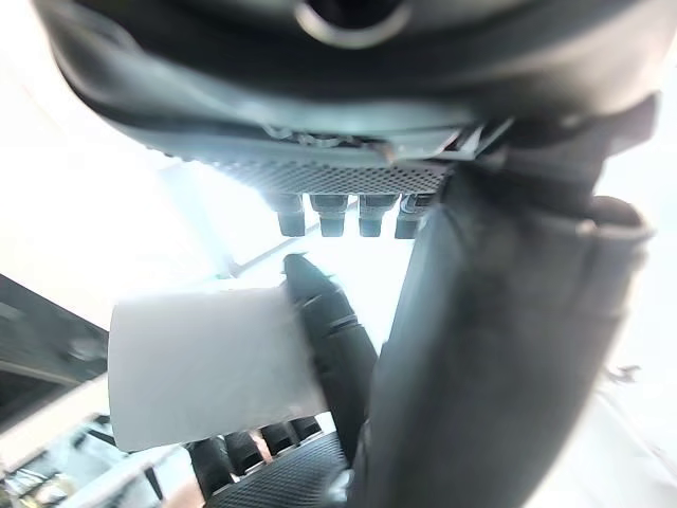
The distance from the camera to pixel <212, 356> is 92 mm.
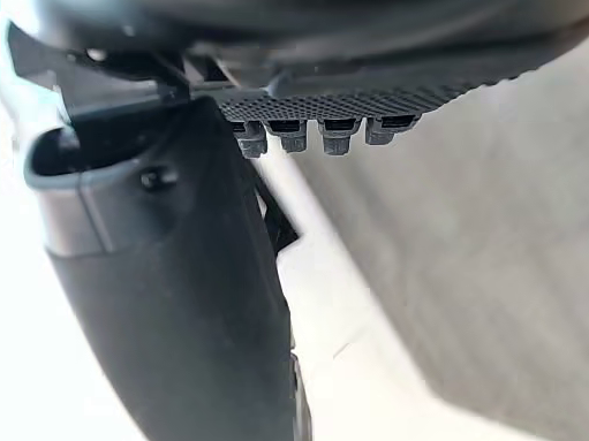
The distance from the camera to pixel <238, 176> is 63 mm.
